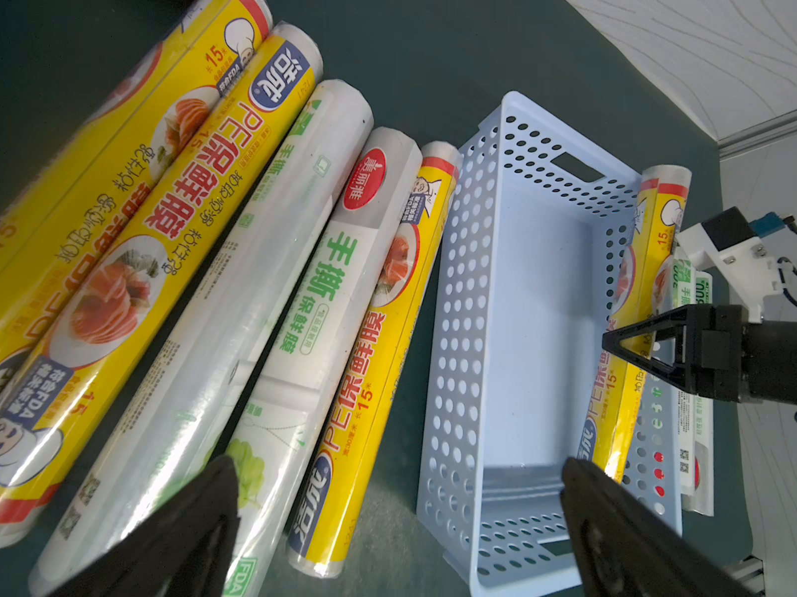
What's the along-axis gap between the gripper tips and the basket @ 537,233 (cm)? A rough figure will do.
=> Approx. 31 centimeters.
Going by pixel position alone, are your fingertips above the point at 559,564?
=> Yes.
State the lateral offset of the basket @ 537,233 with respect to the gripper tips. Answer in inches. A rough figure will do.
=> Something like 6 inches right.
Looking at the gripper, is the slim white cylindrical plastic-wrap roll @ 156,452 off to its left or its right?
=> Left, judging by the image.
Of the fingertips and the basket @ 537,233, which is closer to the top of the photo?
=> The basket @ 537,233 is nearer the top of the photo than the fingertips.
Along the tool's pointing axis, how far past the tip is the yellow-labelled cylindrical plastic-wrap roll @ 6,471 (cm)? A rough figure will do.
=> 3 centimeters along the approach axis.
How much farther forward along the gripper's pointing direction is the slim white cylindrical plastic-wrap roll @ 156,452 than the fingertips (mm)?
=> 50 millimeters.
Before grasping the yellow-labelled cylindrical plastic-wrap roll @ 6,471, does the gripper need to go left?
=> yes
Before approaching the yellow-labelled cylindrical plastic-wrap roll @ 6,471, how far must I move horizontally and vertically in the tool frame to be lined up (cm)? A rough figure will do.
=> Go 17 centimeters left and 4 centimeters down.
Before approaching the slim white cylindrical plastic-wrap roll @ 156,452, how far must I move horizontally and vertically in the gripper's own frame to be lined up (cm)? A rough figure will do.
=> Shift 12 centimeters left and 5 centimeters down.
